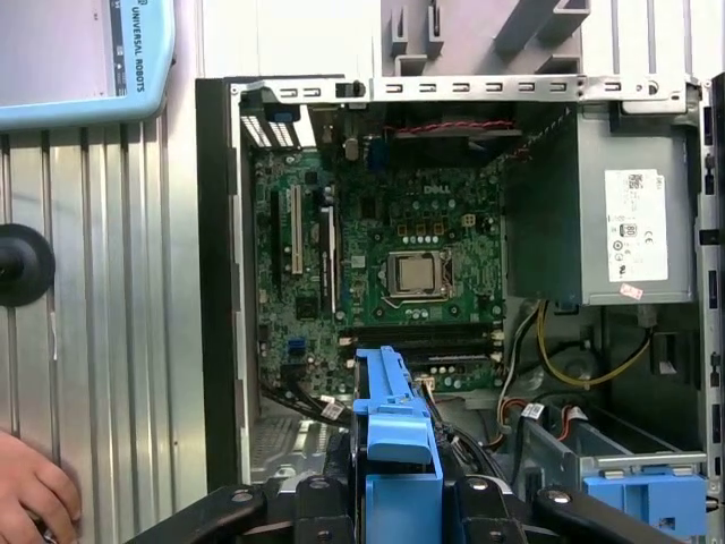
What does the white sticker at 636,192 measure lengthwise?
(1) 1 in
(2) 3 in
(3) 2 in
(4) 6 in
2
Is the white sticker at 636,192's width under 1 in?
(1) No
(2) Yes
1
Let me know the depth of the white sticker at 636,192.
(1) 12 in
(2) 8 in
1
